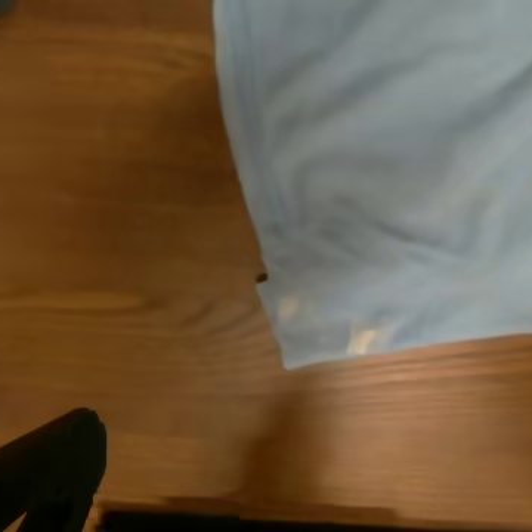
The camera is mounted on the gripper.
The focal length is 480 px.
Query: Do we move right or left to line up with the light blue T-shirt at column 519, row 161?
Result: right
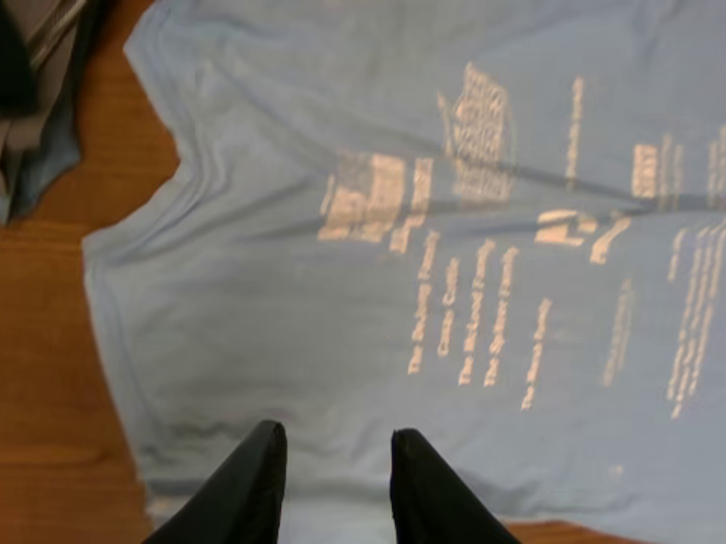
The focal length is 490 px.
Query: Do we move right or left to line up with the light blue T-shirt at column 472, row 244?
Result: right
